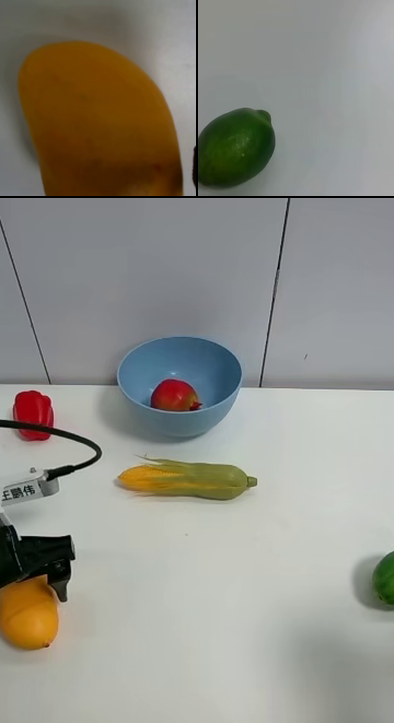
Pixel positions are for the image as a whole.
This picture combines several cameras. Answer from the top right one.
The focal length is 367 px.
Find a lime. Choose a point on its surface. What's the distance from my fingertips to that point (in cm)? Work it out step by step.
Where the fingertips would meet: pixel (302, 191), depth ≈ 12.0 cm
Lime: pixel (234, 146), depth ≈ 33.5 cm
Forward = object depth - fingertip depth = 33.5 - 12.0 = 21.5 cm
Right of the fingertips ≈ -5.7 cm
Down from the fingertips ≈ 1.3 cm
Straight-line distance = √(forward² + right² + down²) = √(21.5² + (-5.7)² + 1.3²) = 22.3 cm
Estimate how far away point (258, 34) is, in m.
0.49
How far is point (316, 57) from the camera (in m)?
0.47
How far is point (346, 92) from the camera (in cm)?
44.3
